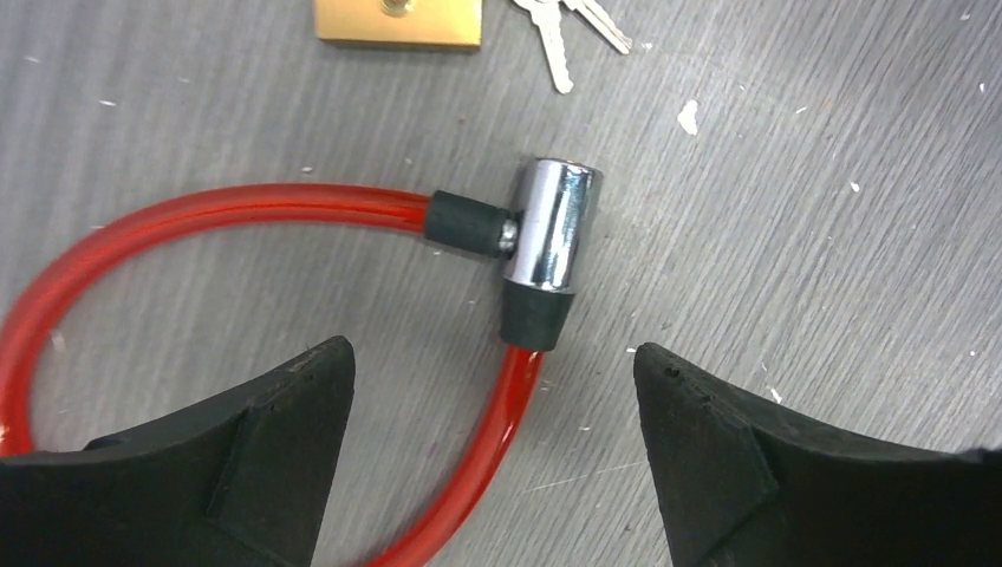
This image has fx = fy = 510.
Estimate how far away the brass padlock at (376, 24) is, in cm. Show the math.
Physical size ≈ 5.0 cm
Edge pixels: (316, 24), (481, 24)
Size in the image = 481 - 316 = 165 px
Distance from the camera = focal length × physical size / size in the image = 510 × 5.0 / 165 = 15.5 cm
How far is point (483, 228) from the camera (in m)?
0.16
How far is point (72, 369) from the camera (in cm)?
19.0
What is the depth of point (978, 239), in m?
0.18
